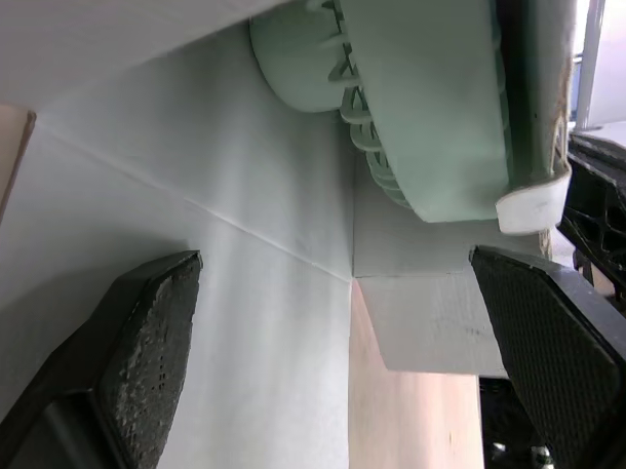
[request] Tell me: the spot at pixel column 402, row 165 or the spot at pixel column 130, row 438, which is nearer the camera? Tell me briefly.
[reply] Closer: the spot at pixel column 130, row 438
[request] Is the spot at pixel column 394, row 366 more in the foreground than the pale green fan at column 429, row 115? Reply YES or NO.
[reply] NO
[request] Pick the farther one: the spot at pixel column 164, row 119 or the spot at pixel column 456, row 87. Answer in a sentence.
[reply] That's the spot at pixel column 164, row 119.
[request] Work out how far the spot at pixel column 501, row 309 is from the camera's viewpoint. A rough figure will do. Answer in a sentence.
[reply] It's about 86 millimetres away.
